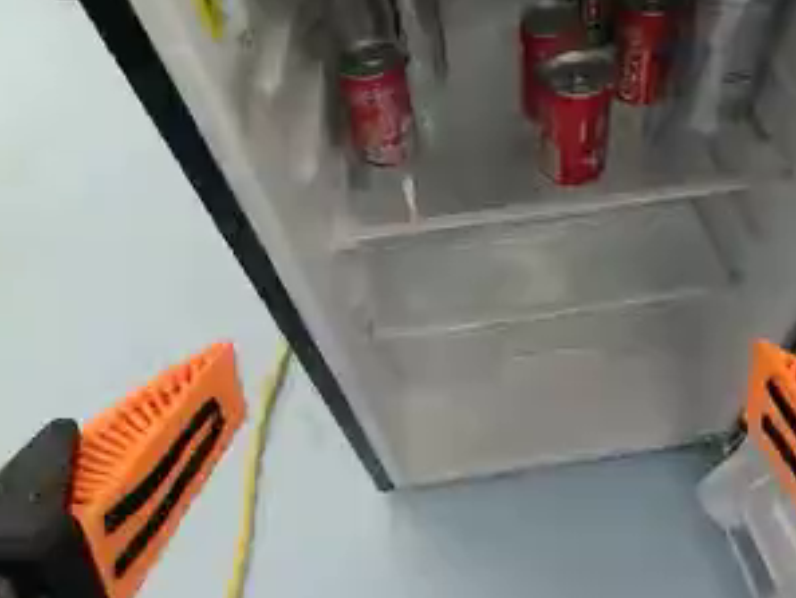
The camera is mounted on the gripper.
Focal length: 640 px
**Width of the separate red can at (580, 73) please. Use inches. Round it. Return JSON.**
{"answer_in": 2}

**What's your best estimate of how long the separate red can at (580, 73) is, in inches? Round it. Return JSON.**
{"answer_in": 4}

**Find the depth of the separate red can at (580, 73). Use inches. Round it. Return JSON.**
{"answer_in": 20}

